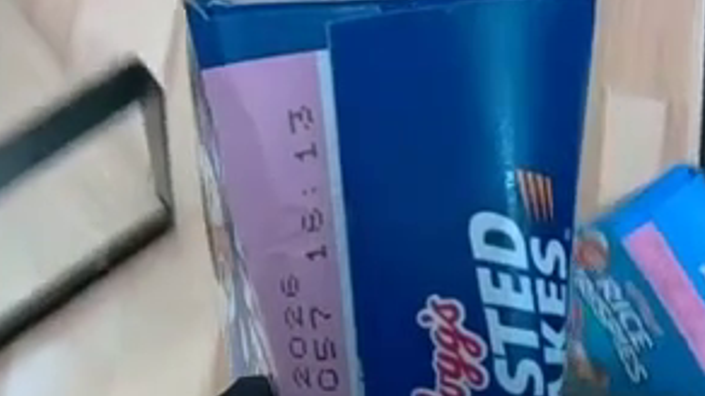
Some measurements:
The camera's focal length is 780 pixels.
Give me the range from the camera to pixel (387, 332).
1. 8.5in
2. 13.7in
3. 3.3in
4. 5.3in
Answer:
3
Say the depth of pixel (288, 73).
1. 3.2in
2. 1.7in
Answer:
1
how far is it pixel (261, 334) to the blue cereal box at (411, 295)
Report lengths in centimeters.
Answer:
1.8cm
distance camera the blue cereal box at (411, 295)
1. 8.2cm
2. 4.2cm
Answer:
1
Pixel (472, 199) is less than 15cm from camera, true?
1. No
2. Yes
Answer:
2
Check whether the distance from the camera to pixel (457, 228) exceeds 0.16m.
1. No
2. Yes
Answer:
1
